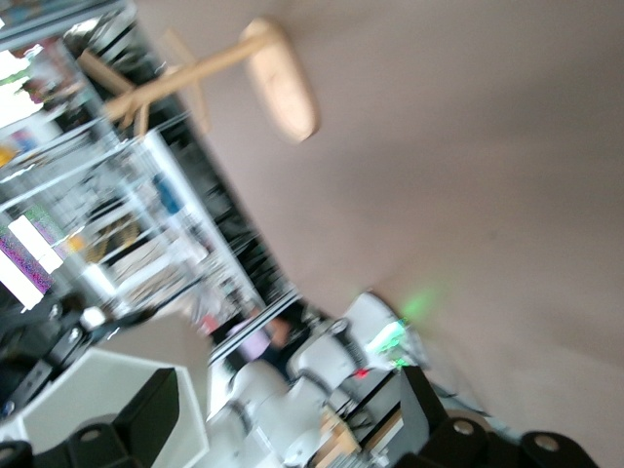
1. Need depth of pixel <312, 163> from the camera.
About 79.2 cm
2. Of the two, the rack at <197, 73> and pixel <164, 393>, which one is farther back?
The rack at <197, 73>
